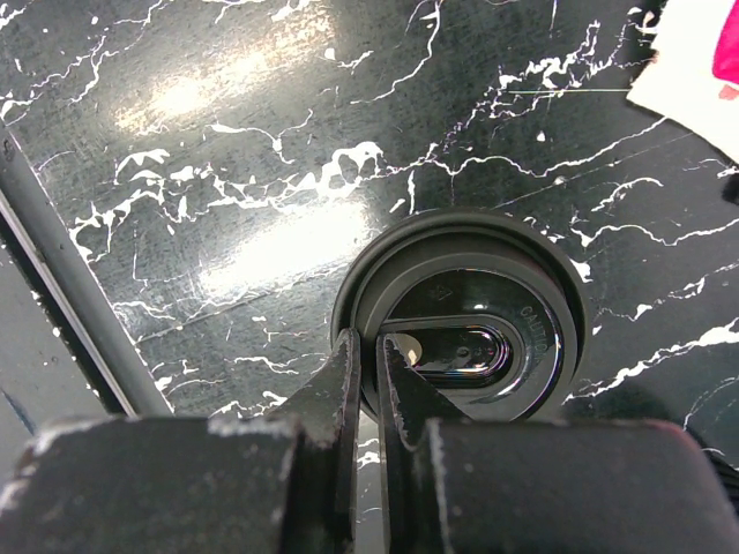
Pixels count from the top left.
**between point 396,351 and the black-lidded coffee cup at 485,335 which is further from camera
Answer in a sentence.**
When point 396,351 and the black-lidded coffee cup at 485,335 are compared by camera distance, the farther is the black-lidded coffee cup at 485,335.

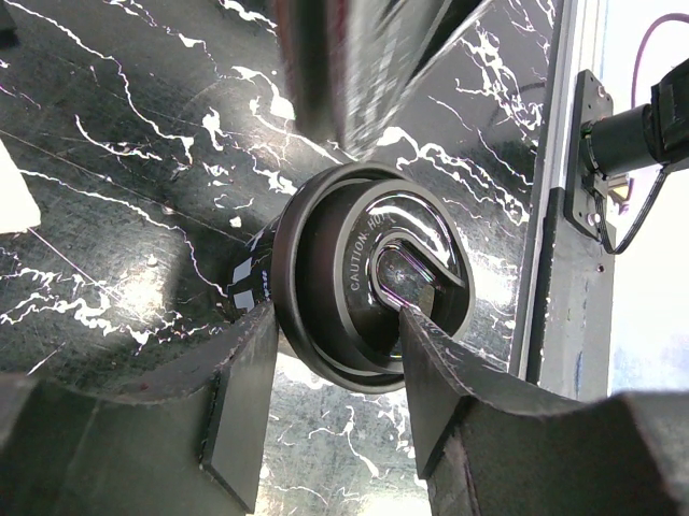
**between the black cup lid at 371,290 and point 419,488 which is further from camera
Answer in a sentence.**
When the black cup lid at 371,290 and point 419,488 are compared by camera distance, the farther is point 419,488.

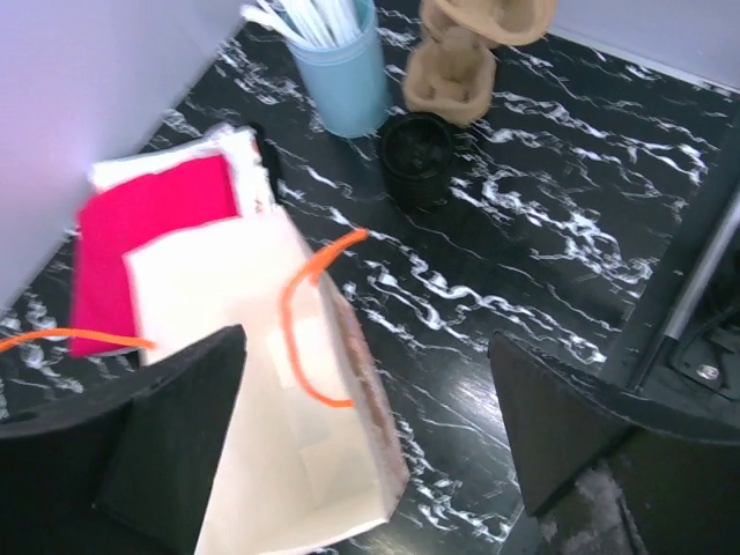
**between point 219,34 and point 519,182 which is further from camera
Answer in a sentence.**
When point 219,34 and point 519,182 are compared by camera distance, the farther is point 219,34.

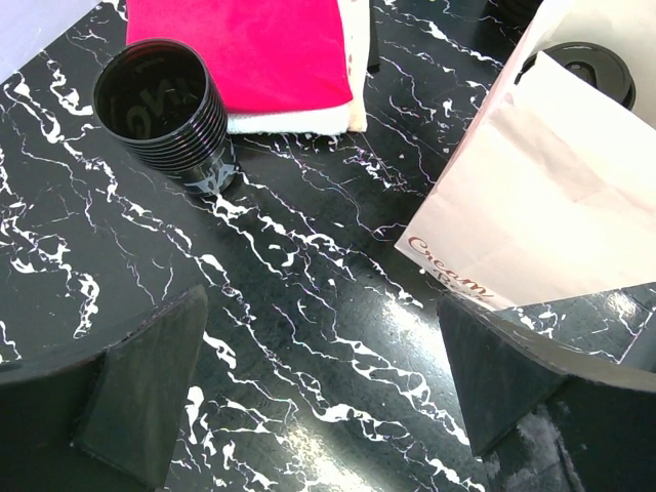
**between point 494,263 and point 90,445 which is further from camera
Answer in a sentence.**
When point 494,263 and point 90,445 are compared by camera distance, the farther is point 494,263.

